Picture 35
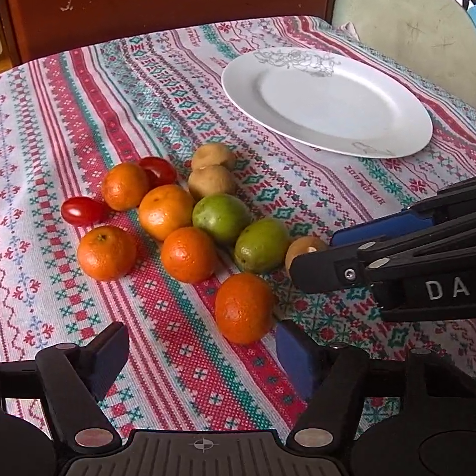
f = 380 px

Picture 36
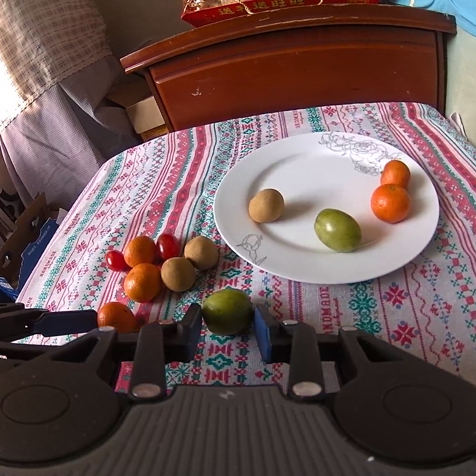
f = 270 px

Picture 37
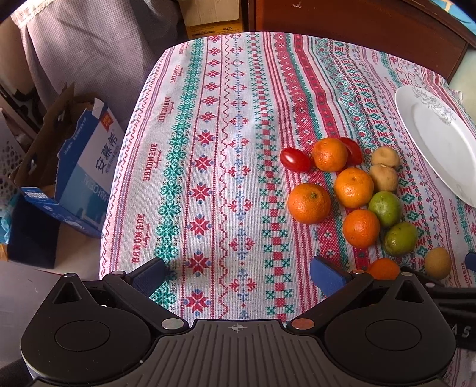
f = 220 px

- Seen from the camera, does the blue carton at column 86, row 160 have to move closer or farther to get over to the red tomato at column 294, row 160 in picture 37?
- Closer.
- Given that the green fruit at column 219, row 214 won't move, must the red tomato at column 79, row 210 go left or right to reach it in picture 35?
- Right.
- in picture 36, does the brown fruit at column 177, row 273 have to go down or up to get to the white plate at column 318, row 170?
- Up.
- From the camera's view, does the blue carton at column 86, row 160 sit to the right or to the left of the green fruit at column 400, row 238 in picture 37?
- Left.
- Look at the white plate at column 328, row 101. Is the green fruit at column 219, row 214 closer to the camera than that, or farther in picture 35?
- Closer.
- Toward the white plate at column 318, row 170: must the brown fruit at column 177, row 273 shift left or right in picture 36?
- Right.
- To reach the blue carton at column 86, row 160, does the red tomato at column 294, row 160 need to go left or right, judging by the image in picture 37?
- Left.
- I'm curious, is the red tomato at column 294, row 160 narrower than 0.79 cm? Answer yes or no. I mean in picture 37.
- No.
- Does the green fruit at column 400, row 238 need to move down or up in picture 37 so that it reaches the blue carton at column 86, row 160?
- Up.
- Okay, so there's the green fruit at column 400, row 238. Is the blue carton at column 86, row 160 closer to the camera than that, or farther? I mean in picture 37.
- Farther.
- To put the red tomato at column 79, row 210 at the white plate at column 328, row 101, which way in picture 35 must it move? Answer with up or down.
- Up.
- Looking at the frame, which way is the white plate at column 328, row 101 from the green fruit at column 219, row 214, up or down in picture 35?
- Up.
